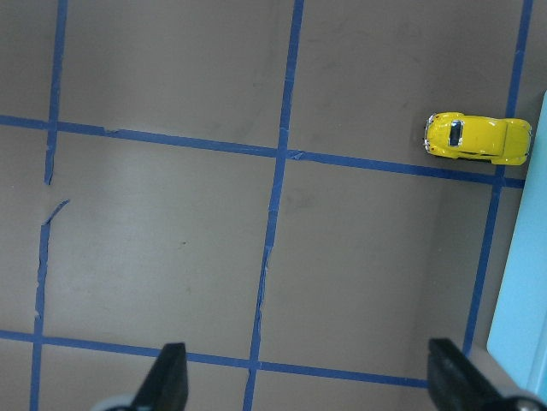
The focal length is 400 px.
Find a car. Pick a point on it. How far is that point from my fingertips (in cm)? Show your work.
Where the fingertips would meet: at (304, 348), depth ≈ 16.0 cm
Car: at (455, 134), depth ≈ 39.8 cm
Forward = object depth − fingertip depth = 39.8 − 16.0 = 23.8 cm
Right of the fingertips ≈ 16.8 cm
Down from the fingertips ≈ -12.8 cm
Total distance = √(forward² + right² + down²) = √(23.8² + 16.8² + (-12.8)²) = 31.8 cm
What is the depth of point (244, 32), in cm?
41.5
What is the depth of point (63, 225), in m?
0.437
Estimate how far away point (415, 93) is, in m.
0.423
